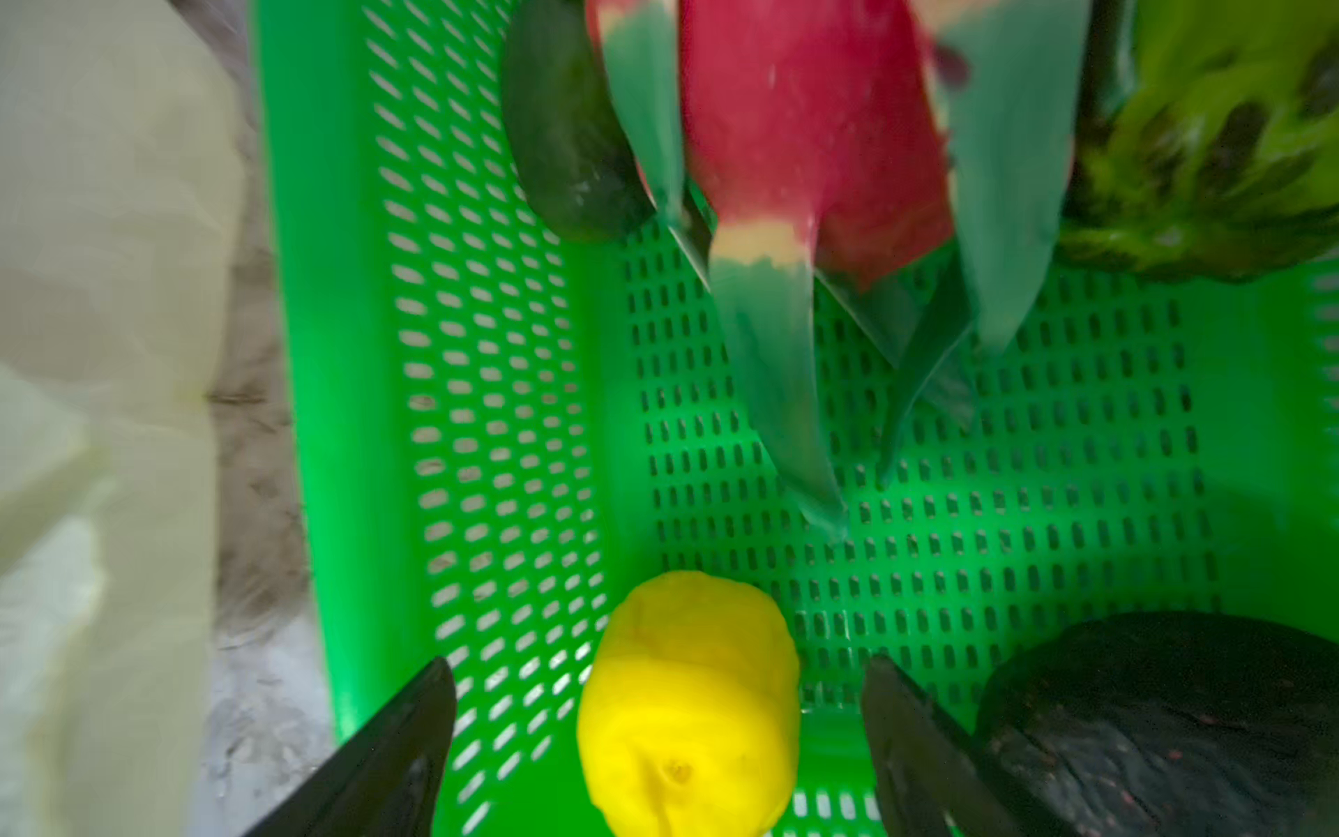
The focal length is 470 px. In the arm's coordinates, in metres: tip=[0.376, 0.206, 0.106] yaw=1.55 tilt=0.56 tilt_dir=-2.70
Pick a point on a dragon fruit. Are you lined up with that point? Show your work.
Dragon fruit: at (804, 131)
Spot straight below the gripper: (698, 600)
Offset right in the picture ≈ 0.030 m
Offset up in the picture ≈ 0.097 m
Picture right, in the arm's axes = (cos(yaw), sin(yaw)) = (cos(1.55), sin(1.55)) = (0.021, 1.000)
Picture up, in the arm's axes = (-sin(yaw), cos(yaw)) = (-1.000, 0.021)
Move = offset right * picture right + offset up * picture up = 0.030 * (0.021, 1.000) + 0.097 * (-1.000, 0.021) = (-0.096, 0.032) m
Goal = tip + move = (0.376, 0.206) + (-0.096, 0.032) = (0.280, 0.238) m
Distance to move = sqrt((-0.096)^2 + 0.032^2) = 0.101 m
Lined up (within 0.02 m)? 0.101 >= 0.02, so no
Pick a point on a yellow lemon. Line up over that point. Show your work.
Yellow lemon: at (689, 710)
Spot straight below the gripper: (698, 600)
Offset right in the picture ≈ 0.002 m
Offset up in the picture ≈ -0.018 m
Picture right, in the arm's axes = (cos(yaw), sin(yaw)) = (cos(1.55), sin(1.55)) = (0.021, 1.000)
Picture up, in the arm's axes = (-sin(yaw), cos(yaw)) = (-1.000, 0.021)
Move = offset right * picture right + offset up * picture up = 0.002 * (0.021, 1.000) + (-0.018) * (-1.000, 0.021) = (0.018, 0.002) m
Goal = tip + move = (0.376, 0.206) + (0.018, 0.002) = (0.394, 0.208) m
Distance to move = sqrt(0.018^2 + 0.002^2) = 0.018 m
Lined up to begin with (within 0.02 m)? 0.018 < 0.02, so yes
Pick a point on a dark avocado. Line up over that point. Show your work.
Dark avocado: at (1174, 717)
Spot straight below the gripper: (698, 600)
Offset right in the picture ≈ 0.109 m
Offset up in the picture ≈ -0.014 m
Picture right, in the arm's axes = (cos(yaw), sin(yaw)) = (cos(1.55), sin(1.55)) = (0.021, 1.000)
Picture up, in the arm's axes = (-sin(yaw), cos(yaw)) = (-1.000, 0.021)
Move = offset right * picture right + offset up * picture up = 0.109 * (0.021, 1.000) + (-0.014) * (-1.000, 0.021) = (0.016, 0.109) m
Goal = tip + move = (0.376, 0.206) + (0.016, 0.109) = (0.392, 0.315) m
Distance to move = sqrt(0.016^2 + 0.109^2) = 0.110 m
Lined up to begin with (within 0.02 m)? 0.110 >= 0.02, so no
